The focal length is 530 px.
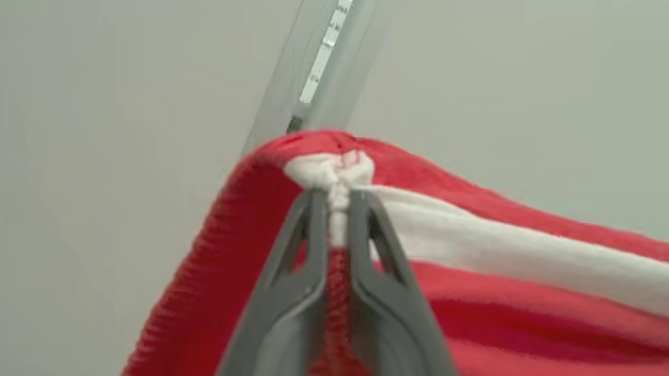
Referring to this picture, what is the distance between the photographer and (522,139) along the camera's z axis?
0.601 metres

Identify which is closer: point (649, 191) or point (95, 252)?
point (95, 252)

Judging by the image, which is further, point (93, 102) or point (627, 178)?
point (627, 178)

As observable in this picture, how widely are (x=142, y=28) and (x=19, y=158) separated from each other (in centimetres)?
12.9

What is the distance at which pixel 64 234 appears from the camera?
380mm

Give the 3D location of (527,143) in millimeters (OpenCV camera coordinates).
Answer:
(222, -52, 604)

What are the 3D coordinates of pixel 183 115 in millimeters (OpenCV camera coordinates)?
(-119, -58, 409)

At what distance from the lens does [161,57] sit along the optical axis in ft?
1.296

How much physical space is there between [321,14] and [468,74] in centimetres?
17.8

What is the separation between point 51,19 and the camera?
35.7 cm

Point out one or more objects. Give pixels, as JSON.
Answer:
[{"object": "garment", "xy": [577, 370]}]

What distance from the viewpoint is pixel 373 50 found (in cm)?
49.6

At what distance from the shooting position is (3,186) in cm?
35.8

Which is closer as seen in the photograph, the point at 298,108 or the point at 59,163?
the point at 59,163

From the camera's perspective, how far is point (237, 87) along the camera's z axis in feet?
1.410

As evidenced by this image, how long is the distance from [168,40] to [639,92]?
58.9 centimetres

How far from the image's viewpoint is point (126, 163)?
0.392 meters

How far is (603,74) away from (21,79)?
617 millimetres
